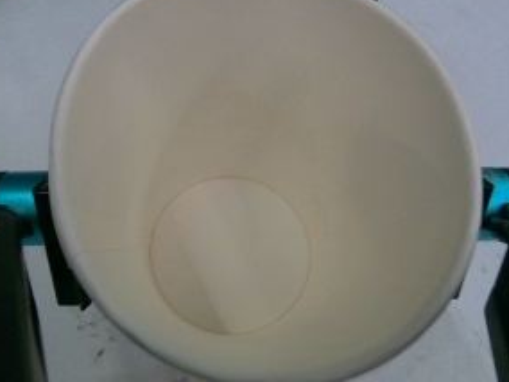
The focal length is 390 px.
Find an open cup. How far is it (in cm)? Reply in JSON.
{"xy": [264, 174], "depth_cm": 12.1}
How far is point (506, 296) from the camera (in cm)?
6.9
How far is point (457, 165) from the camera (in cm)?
7.0
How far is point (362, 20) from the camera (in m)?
0.077
